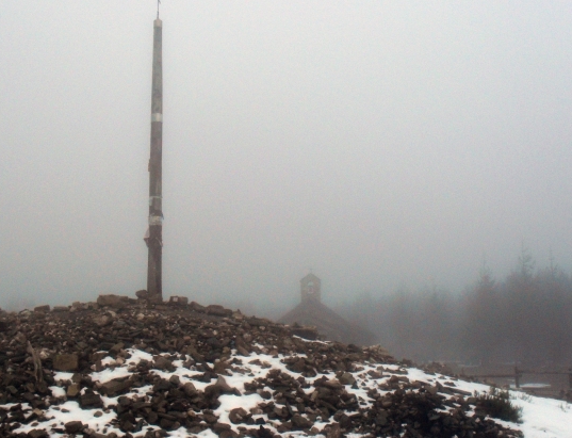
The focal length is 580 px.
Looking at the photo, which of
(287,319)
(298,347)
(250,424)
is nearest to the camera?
(250,424)

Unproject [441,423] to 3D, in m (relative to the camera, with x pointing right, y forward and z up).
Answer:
(2.65, 9.92, -3.49)

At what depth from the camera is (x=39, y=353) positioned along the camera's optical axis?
35.0 feet

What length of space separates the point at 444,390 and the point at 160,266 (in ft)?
28.1

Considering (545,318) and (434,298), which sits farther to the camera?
(434,298)

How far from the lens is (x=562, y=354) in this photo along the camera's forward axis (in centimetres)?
5099

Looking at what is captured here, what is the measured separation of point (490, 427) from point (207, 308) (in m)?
8.05

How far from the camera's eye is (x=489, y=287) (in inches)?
2569

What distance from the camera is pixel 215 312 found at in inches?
603

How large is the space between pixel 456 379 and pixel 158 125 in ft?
35.3

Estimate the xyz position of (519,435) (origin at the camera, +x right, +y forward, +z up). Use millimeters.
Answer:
(3923, 9824, -3641)

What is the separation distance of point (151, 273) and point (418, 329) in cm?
5624

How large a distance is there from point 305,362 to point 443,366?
19.2 ft

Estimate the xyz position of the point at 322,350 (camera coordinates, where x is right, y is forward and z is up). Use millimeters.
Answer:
(829, 13334, -3017)

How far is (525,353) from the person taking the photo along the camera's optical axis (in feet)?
173

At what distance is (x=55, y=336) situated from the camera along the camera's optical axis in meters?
11.6

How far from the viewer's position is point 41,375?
9904 millimetres

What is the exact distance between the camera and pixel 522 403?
11636 millimetres

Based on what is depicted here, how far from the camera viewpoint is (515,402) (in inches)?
452

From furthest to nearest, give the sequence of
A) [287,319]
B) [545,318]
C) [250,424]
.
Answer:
[545,318]
[287,319]
[250,424]

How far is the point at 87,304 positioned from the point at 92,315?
150 centimetres

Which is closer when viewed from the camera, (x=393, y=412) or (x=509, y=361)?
(x=393, y=412)

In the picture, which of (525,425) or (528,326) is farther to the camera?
(528,326)
